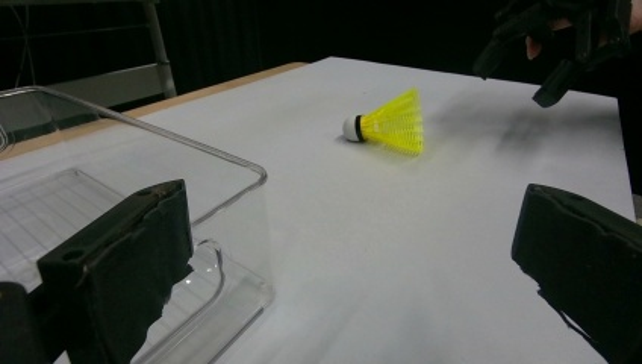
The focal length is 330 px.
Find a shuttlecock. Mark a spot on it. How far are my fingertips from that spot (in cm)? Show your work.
Where the fingertips would meet: pixel (349, 204), depth: about 11.4 cm
Shuttlecock: pixel (389, 123), depth: about 32.6 cm
Forward = object depth - fingertip depth = 32.6 - 11.4 = 21.2 cm
Right of the fingertips: about 5.8 cm
Down from the fingertips: about -6.6 cm
Distance = sqrt(forward^2 + right^2 + down^2) = sqrt(21.2^2 + 5.8^2 + (-6.6)^2) = 22.9 cm
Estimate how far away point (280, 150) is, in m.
0.34
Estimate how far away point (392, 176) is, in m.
0.29
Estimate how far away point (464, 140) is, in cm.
35.9
